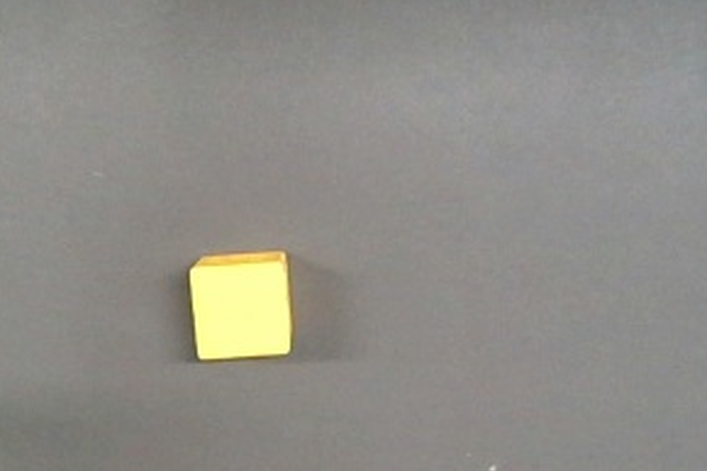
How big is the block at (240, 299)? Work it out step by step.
True span: about 5.6 cm
Endpoints: (237, 253), (245, 358)
Span in the image = sqrt((245 - 237)^2 + (358 - 253)^2) = 105 px
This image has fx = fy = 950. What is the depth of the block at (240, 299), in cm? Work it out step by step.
Depth = focal length * true span / span in the image = 950 * 5.6 / 105 = 50.7 cm
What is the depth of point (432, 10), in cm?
51.7
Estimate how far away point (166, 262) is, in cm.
54.7
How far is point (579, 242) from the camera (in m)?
0.540
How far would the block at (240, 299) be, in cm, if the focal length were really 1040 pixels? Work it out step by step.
Depth = focal length * true span / span in the image = 1040 * 5.6 / 105 = 55.5 cm
